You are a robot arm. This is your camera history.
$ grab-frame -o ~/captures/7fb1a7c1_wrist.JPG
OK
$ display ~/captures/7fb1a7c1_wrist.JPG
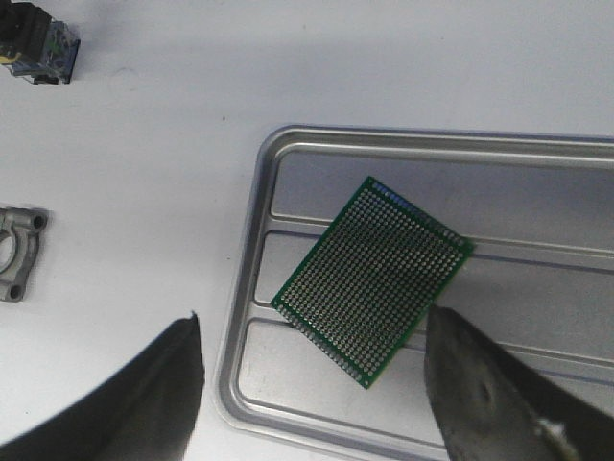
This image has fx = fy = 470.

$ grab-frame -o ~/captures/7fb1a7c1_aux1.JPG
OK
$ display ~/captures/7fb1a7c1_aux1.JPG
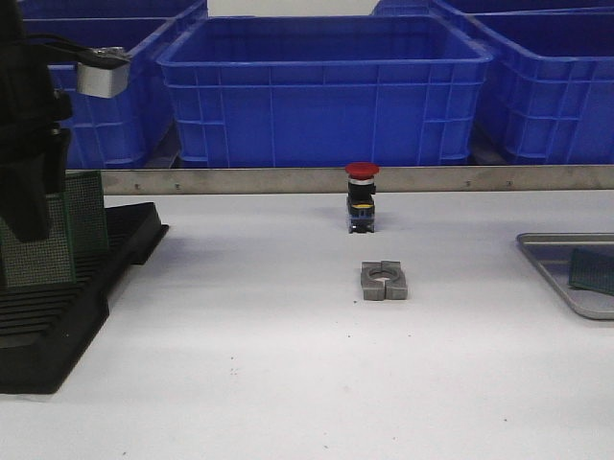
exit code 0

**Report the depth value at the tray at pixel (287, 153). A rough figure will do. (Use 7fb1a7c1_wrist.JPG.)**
About 251 mm.

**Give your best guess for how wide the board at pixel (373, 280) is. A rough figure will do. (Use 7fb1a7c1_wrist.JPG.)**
About 81 mm.

